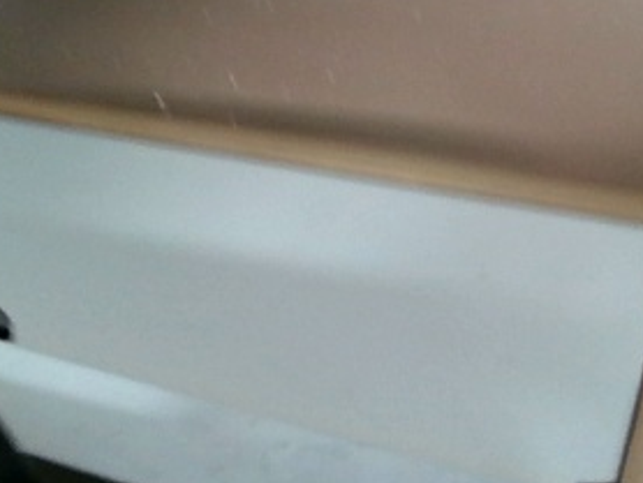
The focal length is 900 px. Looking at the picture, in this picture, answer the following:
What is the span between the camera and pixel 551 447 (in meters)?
0.179

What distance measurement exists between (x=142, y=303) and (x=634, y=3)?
14.0 cm

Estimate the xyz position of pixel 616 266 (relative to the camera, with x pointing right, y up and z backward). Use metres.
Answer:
(0.071, -0.006, -0.213)

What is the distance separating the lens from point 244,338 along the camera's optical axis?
0.213 metres

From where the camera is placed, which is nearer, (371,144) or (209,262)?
(209,262)

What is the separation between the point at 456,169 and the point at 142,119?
0.108 metres

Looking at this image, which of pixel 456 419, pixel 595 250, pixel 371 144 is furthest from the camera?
pixel 371 144

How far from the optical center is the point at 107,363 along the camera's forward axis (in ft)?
0.698

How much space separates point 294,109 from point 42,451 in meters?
0.128

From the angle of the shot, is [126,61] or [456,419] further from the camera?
[126,61]

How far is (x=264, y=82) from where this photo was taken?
26.6 centimetres

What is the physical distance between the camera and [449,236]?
230 millimetres

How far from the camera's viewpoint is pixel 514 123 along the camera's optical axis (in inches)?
9.34

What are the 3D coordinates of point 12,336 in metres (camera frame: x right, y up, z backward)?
(-0.074, -0.022, -0.223)

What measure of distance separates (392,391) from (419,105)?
8.8 cm

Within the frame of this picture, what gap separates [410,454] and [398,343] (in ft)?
0.097

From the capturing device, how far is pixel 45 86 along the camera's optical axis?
310 mm

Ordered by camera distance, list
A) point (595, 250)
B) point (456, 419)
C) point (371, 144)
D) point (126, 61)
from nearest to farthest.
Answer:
point (456, 419) < point (595, 250) < point (371, 144) < point (126, 61)

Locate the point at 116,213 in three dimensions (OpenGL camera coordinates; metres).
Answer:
(-0.057, 0.008, -0.257)

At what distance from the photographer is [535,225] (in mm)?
228

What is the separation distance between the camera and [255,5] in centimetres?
25.1

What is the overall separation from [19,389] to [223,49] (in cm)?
11.9

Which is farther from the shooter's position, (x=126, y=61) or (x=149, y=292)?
(x=126, y=61)
